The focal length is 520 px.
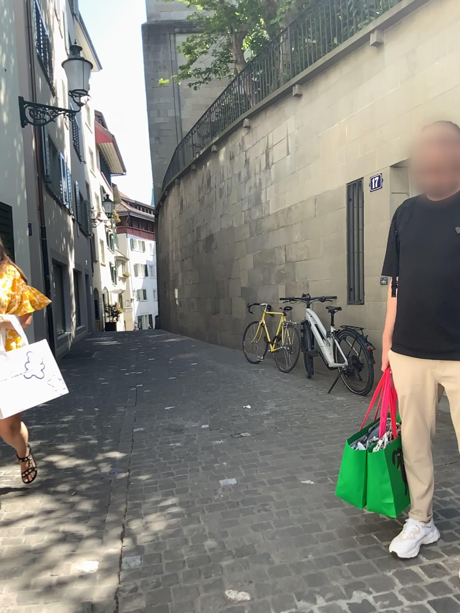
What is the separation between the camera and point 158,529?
2762mm

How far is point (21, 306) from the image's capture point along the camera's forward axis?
3.12 m

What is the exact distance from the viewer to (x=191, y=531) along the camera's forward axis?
270cm

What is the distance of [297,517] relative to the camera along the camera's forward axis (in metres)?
2.77

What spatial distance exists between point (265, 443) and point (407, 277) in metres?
2.34

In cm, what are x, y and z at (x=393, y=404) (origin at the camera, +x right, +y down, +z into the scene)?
(76, 47, 241)

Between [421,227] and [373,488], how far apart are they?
1171 millimetres

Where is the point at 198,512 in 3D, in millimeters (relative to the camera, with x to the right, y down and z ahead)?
(-182, 1180, 2928)

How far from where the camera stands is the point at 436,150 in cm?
201

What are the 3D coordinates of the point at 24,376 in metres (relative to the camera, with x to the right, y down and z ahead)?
(-1.19, 0.41, 2.97)

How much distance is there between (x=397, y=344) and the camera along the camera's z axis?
7.32 feet

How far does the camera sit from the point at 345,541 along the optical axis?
2.47 metres

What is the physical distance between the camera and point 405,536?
88.3 inches

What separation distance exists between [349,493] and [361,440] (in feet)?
0.81

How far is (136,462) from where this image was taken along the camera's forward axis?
12.7ft

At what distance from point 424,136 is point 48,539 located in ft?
8.66

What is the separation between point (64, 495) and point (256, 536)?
1372 millimetres
